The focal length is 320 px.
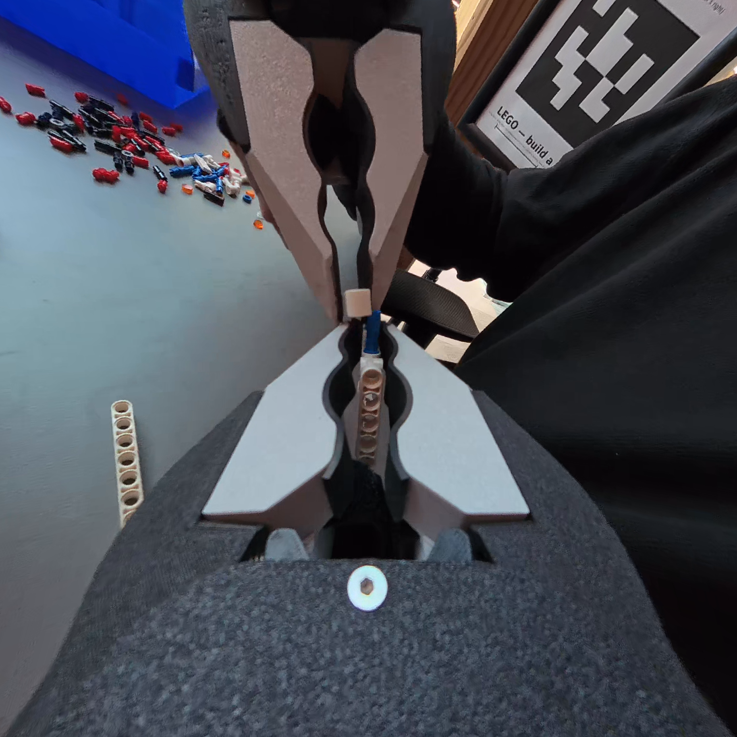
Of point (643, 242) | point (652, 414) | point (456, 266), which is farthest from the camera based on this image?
point (456, 266)

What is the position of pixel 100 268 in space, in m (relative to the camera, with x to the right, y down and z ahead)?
(-0.152, -0.057, 0.186)

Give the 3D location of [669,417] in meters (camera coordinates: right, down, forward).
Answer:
(0.157, 0.025, 0.167)

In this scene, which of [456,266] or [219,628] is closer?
[219,628]

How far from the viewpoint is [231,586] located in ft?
0.17

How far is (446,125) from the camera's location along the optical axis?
0.26m

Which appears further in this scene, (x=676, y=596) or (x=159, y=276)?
(x=159, y=276)

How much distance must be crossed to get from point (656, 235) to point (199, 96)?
49.1 cm

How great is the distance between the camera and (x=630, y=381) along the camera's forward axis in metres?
0.19

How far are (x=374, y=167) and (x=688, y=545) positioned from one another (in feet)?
0.68

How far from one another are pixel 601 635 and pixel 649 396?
18.3 cm

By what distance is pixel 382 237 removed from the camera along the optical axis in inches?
4.54

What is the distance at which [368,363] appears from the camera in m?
0.12

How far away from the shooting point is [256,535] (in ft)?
0.20

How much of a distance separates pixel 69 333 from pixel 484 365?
0.894 ft

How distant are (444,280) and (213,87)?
73.62 inches

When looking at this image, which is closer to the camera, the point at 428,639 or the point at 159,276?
the point at 428,639

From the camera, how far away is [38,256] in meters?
0.17

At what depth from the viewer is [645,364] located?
0.19 metres

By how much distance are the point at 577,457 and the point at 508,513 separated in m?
0.16

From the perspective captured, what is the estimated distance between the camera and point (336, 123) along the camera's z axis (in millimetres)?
149

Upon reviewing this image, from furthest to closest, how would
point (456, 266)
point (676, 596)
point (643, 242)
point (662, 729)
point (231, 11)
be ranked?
1. point (456, 266)
2. point (643, 242)
3. point (676, 596)
4. point (231, 11)
5. point (662, 729)

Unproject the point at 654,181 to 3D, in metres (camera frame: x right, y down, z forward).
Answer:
(0.231, -0.151, 0.255)
